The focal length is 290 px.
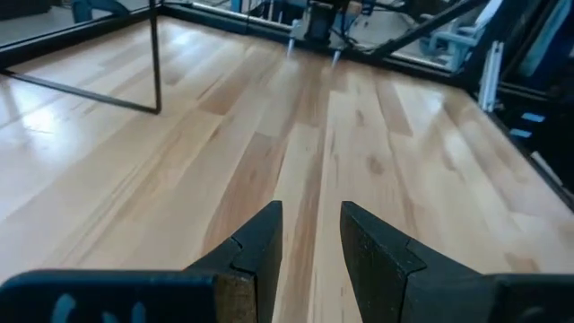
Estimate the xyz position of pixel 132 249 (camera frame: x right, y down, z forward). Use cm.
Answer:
(-11.2, 6.2, 20.7)

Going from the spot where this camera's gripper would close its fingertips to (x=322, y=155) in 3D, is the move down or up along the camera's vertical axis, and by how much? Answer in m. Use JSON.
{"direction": "up", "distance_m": 0.029}

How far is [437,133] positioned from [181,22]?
1.942 feet

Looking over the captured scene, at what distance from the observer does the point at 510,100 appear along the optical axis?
664 millimetres

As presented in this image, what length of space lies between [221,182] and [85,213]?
11.1 centimetres

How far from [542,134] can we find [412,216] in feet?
2.105

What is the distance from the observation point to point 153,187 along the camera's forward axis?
25.6 centimetres

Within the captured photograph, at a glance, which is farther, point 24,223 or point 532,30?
point 532,30

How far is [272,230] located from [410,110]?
0.501 metres

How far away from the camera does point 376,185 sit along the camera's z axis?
32.2cm

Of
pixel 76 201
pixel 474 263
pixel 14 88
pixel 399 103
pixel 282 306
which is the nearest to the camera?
pixel 282 306

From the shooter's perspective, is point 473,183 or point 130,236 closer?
point 130,236

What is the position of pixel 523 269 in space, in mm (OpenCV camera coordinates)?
(216, 97, 265)

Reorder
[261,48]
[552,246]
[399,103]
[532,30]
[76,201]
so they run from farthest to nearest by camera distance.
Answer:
[532,30] > [261,48] > [399,103] > [552,246] > [76,201]

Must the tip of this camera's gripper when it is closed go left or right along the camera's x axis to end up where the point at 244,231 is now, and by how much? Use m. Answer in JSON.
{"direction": "left", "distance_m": 0.022}

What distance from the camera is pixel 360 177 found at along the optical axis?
32.9 cm

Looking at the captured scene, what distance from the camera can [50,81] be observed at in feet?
1.176

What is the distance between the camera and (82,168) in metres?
0.257

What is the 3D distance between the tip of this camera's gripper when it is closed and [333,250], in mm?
144

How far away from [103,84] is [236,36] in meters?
0.360

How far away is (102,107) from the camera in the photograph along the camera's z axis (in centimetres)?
33.6

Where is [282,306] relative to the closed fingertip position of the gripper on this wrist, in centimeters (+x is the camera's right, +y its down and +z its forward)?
(-1.5, 7.7, 8.6)

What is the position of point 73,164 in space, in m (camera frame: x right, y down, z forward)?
(-0.193, 0.001, 0.259)

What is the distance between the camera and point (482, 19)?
0.617 meters

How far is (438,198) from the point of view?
325mm

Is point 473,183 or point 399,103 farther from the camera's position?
point 399,103

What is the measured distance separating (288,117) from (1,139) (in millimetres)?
302
